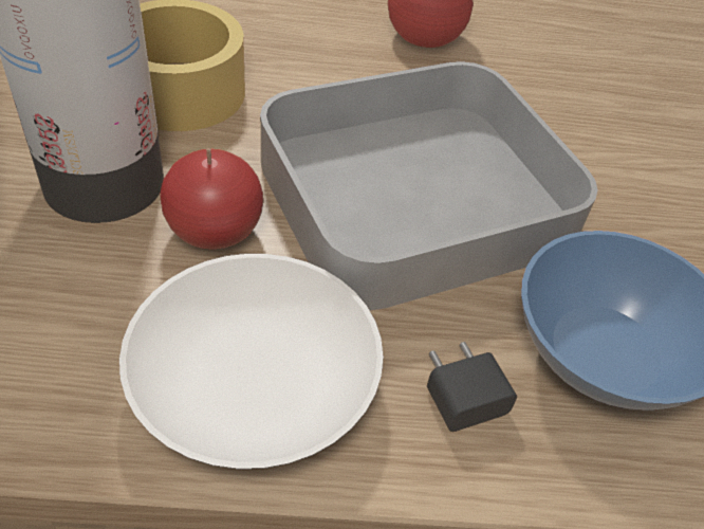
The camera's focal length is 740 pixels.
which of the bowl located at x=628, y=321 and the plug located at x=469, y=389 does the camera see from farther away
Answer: The bowl, I'd say.
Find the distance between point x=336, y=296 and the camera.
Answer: It's 41.4 centimeters away.
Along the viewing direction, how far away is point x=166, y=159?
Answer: 51.1 centimeters, roughly.
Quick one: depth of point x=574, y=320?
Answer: Roughly 43.9 centimeters.
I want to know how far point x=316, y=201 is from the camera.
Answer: Depth: 49.1 centimeters.
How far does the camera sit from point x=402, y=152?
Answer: About 53.2 centimeters from the camera.
